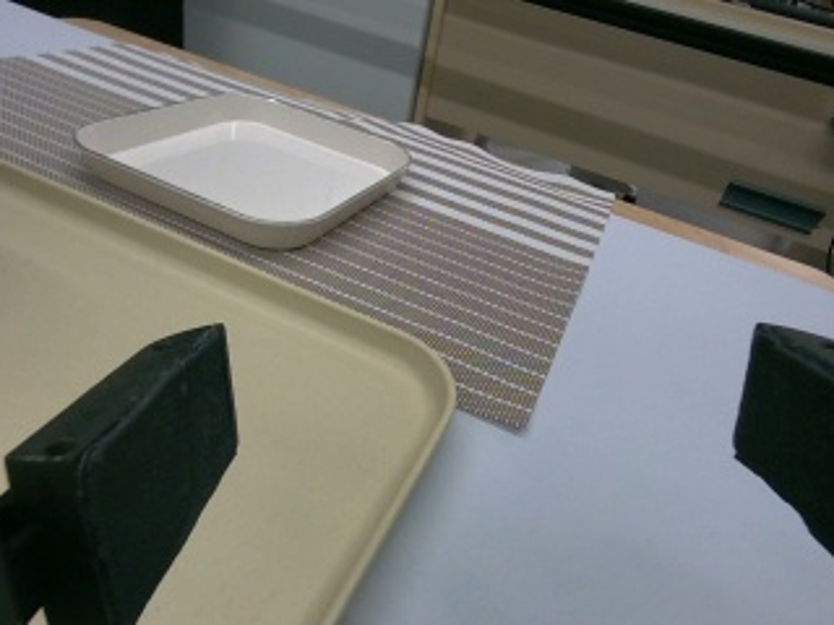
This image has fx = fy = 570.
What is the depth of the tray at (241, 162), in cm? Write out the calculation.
True size: about 15.3 cm
Opposite edges: (111, 120), (363, 207)
Size in pixels = sqrt((363 - 111)^2 + (207 - 120)^2) = 267 px
Distance from the camera = focal length * true size / size in pixels = 570 * 15.3 / 267 = 32.7 cm
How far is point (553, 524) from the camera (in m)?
0.180
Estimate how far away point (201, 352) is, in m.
0.086
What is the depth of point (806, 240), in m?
1.295
